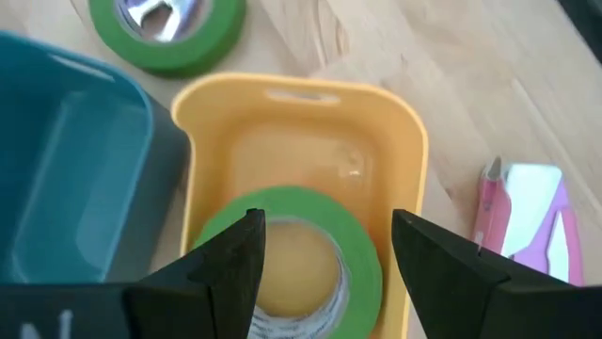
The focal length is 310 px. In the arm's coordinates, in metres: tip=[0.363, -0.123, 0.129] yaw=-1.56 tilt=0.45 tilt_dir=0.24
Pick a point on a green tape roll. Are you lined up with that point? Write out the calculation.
Green tape roll: at (297, 202)
Going straight down, the gripper lands at: (334, 215)
Error right in the picture: about -0.021 m
Error up in the picture: about 0.008 m
Picture right, in the arm's axes = (cos(yaw), sin(yaw)) = (cos(-1.56), sin(-1.56)) = (0.011, -1.000)
Picture up, in the arm's axes = (-sin(yaw), cos(yaw)) = (1.000, 0.011)
Move = error right * picture right + error up * picture up = -0.021 * (0.011, -1.000) + 0.008 * (1.000, 0.011) = (0.008, 0.021) m
Goal = tip + move = (0.363, -0.123) + (0.008, 0.021) = (0.371, -0.102) m
Distance to move = sqrt(0.008^2 + 0.021^2) = 0.022 m
Lined up (within 0.02 m)? 0.022 >= 0.02, so no
